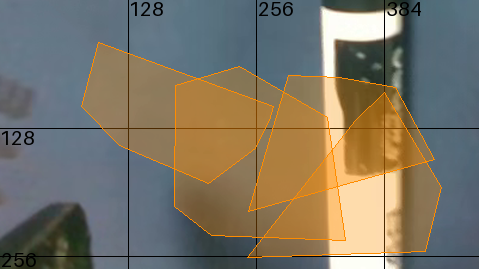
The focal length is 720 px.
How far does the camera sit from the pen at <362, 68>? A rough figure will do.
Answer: 0.13 metres
